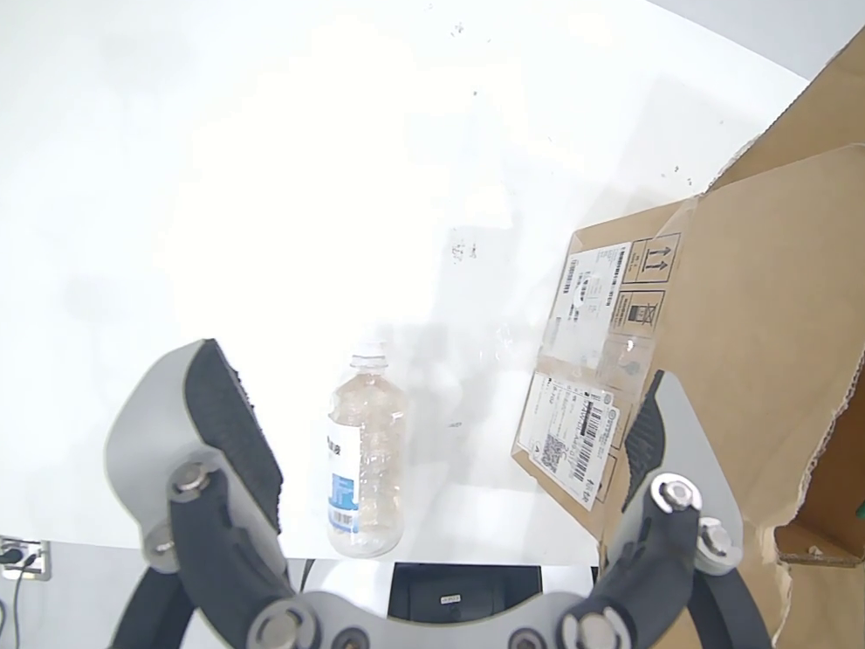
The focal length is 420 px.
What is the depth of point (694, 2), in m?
0.54
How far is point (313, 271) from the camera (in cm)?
36.1
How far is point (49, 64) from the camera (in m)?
0.29
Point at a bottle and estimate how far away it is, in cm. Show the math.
Location: (367, 406)
Opposite edges: (363, 557), (368, 342)
Span in pixels = sqrt((368 - 363)^2 + (557 - 342)^2) = 215 px
True span: about 18.3 cm
Depth = focal length * true span / span in pixels = 420 * 18.3 / 215 = 35.7 cm
